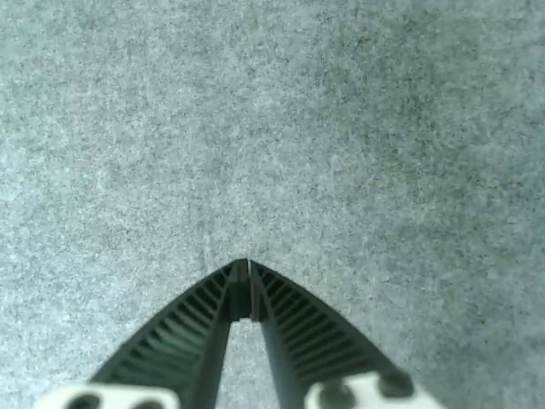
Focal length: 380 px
Estimate, in the real 3D scene, the distance from pixel [21, 95] to pixel [159, 210]. Report lengths in millimetres.
=> ~123 mm.
whats closer to the camera pixel [153, 374] or pixel [369, 19]
=> Pixel [153, 374].
Is pixel [419, 100] out past 500 mm from the camera? Yes or no?
=> No.
Between pixel [419, 100] and pixel [369, 19], what's the distance in millimetres?
=> ~59 mm.
the depth at pixel [159, 210] in millimetres?
=> ~263 mm.
